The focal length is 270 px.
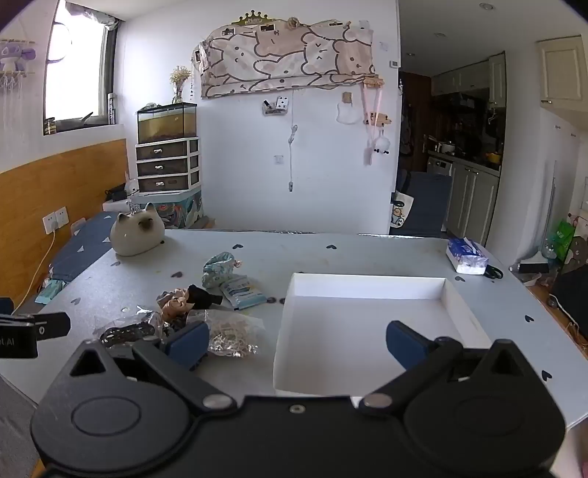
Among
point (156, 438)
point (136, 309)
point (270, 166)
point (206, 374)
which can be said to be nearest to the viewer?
point (156, 438)

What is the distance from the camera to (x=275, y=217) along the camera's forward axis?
162.5cm

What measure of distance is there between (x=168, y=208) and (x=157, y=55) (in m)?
1.007

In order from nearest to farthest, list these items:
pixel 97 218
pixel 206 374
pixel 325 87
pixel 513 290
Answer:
pixel 206 374 → pixel 513 290 → pixel 97 218 → pixel 325 87

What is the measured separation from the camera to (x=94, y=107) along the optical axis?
1.167 metres

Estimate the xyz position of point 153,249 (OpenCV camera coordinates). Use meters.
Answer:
(-0.424, -0.016, 0.709)

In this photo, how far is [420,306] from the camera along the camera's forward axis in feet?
1.628

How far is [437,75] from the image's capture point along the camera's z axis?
258.2cm

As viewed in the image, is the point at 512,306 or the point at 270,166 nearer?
the point at 512,306

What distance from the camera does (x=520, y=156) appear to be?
1409 millimetres

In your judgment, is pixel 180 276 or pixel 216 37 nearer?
pixel 180 276

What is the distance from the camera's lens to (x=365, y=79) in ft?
3.941

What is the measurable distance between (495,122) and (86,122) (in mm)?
3054

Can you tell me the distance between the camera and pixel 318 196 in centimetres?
155.7

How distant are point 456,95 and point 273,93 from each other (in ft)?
7.812

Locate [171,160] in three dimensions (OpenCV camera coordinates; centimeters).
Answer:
(-68.3, -50.2, 127.1)

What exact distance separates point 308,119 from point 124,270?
120.1 cm

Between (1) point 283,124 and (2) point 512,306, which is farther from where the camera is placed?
(1) point 283,124

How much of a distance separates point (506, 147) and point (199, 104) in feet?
7.238

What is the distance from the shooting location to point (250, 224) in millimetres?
1648

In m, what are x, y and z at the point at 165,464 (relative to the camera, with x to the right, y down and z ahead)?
(-0.025, 0.038, 0.035)

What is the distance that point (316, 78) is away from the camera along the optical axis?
1.226 metres

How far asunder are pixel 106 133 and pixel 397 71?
5.669 feet
